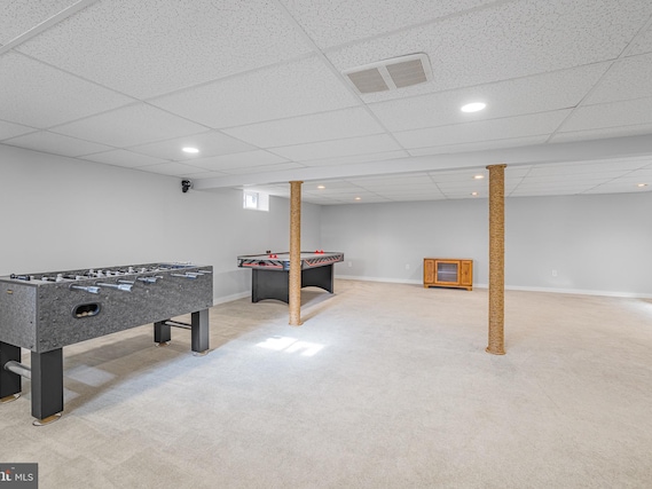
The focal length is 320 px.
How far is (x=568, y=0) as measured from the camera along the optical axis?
130 centimetres

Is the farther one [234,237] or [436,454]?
[234,237]

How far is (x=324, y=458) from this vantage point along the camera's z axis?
1889 millimetres

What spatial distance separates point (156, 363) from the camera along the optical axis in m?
3.27

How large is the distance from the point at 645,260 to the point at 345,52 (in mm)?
8551

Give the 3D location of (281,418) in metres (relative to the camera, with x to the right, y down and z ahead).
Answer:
(-0.32, 1.26, 2.30)

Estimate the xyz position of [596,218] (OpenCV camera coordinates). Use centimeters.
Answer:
(607, -59, 720)

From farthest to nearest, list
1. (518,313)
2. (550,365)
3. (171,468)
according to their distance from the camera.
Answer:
(518,313), (550,365), (171,468)

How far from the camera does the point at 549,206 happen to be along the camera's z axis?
7546mm

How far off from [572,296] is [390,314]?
4691 millimetres

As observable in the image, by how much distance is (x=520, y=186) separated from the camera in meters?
6.05

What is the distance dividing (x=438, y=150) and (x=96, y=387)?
410 centimetres

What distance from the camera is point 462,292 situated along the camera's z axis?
24.8 ft

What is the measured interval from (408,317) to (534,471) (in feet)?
11.2

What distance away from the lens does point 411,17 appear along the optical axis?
4.64ft

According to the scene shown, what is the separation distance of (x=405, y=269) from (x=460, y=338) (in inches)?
194

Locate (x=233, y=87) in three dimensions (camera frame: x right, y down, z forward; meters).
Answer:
(-0.61, -1.03, 2.10)

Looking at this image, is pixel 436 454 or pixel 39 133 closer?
pixel 436 454

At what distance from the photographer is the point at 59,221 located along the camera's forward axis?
155 inches

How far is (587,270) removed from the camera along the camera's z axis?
7.30 meters

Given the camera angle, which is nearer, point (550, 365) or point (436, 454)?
point (436, 454)

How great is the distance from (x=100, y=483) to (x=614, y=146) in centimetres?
485

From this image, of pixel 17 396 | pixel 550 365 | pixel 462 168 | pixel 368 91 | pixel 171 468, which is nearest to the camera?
pixel 171 468
